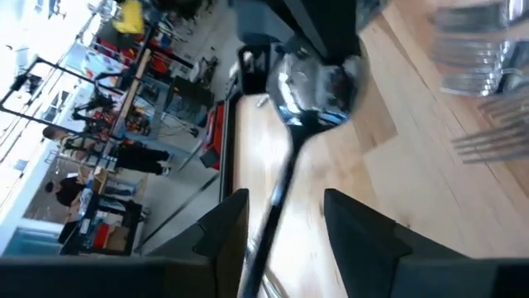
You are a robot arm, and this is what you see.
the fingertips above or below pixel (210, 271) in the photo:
above
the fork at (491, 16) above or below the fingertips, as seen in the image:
above
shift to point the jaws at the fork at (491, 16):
right 19 centimetres, up 9 centimetres
